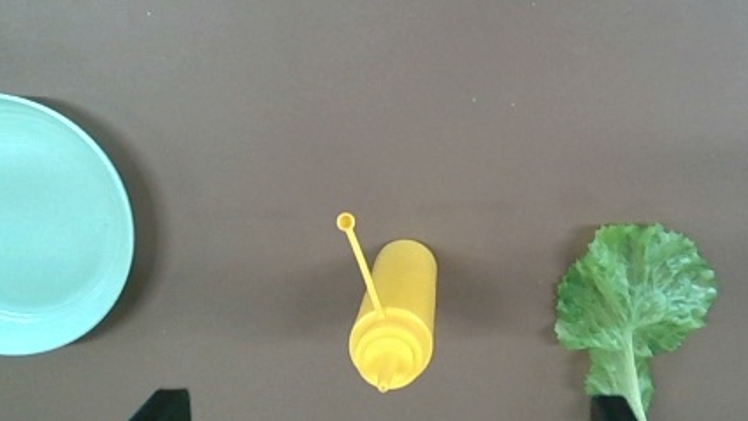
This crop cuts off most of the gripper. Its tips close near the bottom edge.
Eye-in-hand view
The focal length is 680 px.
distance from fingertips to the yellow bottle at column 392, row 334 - 21.2 cm.
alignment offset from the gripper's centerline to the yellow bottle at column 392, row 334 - Left: 1.4 cm / down: 5.8 cm.
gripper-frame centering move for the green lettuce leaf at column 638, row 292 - Right: 15.9 cm / down: 7.5 cm.
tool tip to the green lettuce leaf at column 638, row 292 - 37.4 cm.
